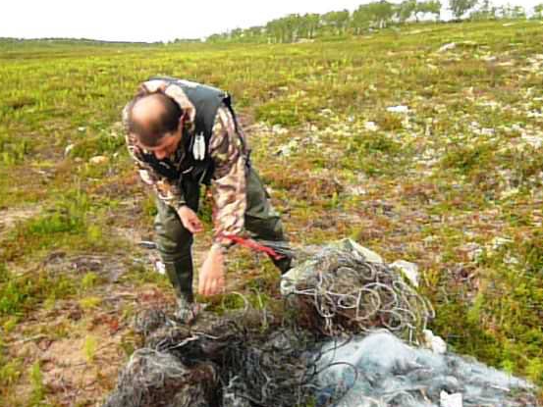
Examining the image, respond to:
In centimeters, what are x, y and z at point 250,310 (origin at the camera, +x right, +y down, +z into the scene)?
(-13, 67, 329)

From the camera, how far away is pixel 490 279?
13.0 feet

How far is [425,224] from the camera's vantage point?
201 inches

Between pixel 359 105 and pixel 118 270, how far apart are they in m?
6.28

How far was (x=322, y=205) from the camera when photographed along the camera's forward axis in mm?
5677

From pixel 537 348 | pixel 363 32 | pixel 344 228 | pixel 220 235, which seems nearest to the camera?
pixel 220 235

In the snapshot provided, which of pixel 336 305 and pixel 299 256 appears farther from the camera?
pixel 299 256

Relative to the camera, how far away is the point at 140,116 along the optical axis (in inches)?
97.4

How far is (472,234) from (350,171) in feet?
7.11

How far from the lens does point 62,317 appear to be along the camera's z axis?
12.8 ft

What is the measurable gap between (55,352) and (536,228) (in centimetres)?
406

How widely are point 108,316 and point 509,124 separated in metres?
6.35

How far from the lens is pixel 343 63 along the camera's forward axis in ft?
50.2

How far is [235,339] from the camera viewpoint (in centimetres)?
291

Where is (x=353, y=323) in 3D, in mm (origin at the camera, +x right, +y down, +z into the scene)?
(495, 719, 3149)

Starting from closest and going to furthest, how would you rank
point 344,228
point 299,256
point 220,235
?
point 220,235 → point 299,256 → point 344,228

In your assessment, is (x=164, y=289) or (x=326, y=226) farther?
(x=326, y=226)

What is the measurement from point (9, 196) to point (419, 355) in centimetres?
518

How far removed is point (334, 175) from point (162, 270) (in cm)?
275

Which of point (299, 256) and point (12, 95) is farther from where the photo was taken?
point (12, 95)

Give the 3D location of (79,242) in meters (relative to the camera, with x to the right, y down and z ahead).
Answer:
(-1.83, 0.37, 5.02)

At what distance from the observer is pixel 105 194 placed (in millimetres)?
6259

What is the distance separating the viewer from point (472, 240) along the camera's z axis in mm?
4615
